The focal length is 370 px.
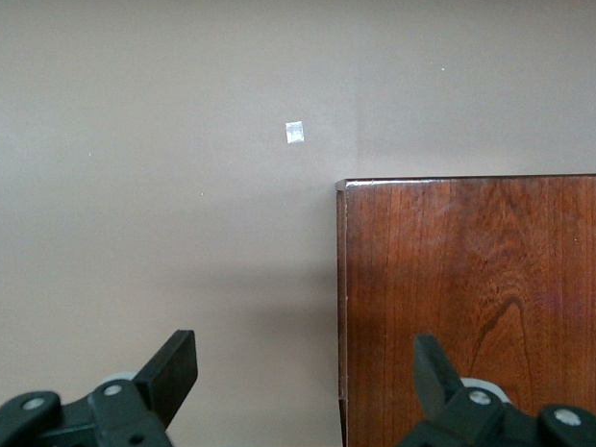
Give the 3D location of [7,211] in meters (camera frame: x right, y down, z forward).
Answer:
(-0.457, -0.020, 0.580)

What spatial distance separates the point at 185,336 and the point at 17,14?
65.3 centimetres

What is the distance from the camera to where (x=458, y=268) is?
344 millimetres

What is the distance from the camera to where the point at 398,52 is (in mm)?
529

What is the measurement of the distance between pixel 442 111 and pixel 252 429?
571 mm

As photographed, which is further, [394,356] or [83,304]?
[83,304]

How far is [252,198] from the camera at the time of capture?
558 mm

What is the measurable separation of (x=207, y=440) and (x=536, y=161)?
667mm

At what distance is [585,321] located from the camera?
0.34m

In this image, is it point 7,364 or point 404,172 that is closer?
point 404,172

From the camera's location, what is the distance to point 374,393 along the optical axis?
0.36 m

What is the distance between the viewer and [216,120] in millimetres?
550

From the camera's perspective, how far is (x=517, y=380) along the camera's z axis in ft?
1.15

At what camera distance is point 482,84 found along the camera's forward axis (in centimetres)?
52.7

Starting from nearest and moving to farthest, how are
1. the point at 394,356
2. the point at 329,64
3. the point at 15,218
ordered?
the point at 394,356 < the point at 329,64 < the point at 15,218

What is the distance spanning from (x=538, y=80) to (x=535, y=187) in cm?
28.1

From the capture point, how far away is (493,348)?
34.9 centimetres

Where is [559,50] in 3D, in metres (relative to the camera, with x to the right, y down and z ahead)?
(0.364, -0.241, 0.518)

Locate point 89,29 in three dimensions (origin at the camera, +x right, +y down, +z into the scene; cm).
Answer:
(-30.7, -28.6, 54.8)

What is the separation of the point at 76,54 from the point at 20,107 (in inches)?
4.70

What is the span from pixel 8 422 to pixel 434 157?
1.783 feet

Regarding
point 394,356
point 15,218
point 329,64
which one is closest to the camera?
point 394,356

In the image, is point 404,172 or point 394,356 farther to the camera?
point 404,172
